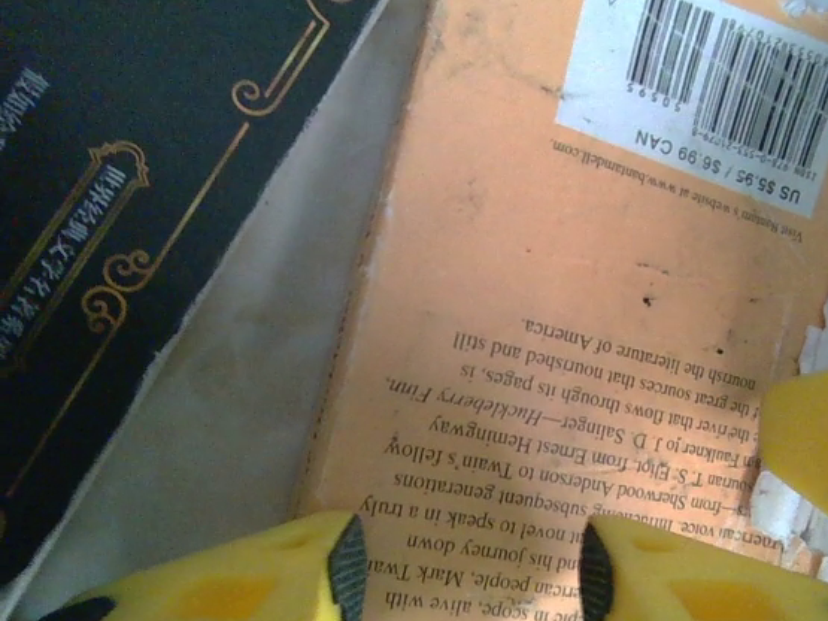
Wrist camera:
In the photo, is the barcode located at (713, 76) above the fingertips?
yes
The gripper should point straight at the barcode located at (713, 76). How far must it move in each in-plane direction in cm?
right by 4.4 centimetres / up by 6.6 centimetres
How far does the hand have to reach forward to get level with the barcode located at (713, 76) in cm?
approximately 4.8 centimetres
